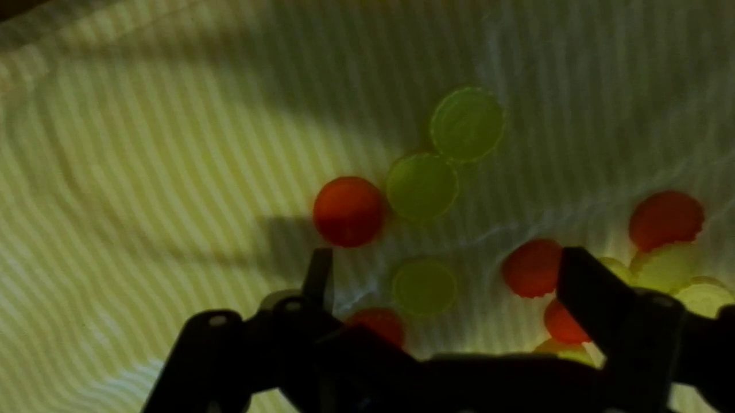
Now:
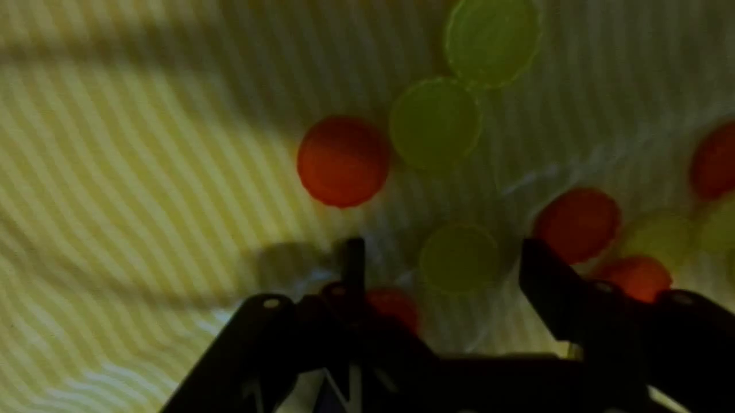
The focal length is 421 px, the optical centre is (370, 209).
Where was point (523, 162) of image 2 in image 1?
[491, 217]
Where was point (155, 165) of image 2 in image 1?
[204, 208]
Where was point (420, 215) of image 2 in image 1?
[408, 254]
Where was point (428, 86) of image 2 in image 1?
[417, 159]
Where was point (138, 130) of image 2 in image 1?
[194, 182]
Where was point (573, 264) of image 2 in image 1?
[532, 299]
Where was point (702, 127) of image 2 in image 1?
[635, 197]
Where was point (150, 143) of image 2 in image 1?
[202, 192]
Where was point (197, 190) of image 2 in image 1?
[234, 228]
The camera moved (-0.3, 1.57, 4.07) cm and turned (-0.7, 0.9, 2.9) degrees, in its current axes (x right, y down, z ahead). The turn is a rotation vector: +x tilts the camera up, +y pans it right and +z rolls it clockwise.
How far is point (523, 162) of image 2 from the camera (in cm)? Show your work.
Same point in image 1: (491, 217)
Lens distortion: small
Corrected for the turn = (491, 217) rotated by (0.7, -0.9, -2.9) degrees = (484, 206)
Shift in y = 206 - 162 = 44 px
Pixels from centre = 206 - 209 = -3 px
Depth = (focal length × move down - pixels from centre × move ahead) / shift = (421 × 1.57 - (-3) × 4.07) / 44 = (660.97 - (-12.21)) / 44 = 673.18 / 44 = 15.3 cm
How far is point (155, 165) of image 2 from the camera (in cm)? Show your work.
Same point in image 1: (204, 208)
Lens distortion: small
Corrected for the turn = (204, 208) rotated by (0.7, -0.9, -2.9) degrees = (196, 211)
Shift in y = 211 - 165 = 46 px
Pixels from centre = 211 - 209 = 2 px
Depth = (focal length × move down - pixels from centre × move ahead) / shift = (421 × 1.57 - 2 × 4.07) / 46 = (660.97 - 8.14) / 46 = 652.83 / 46 = 14.2 cm
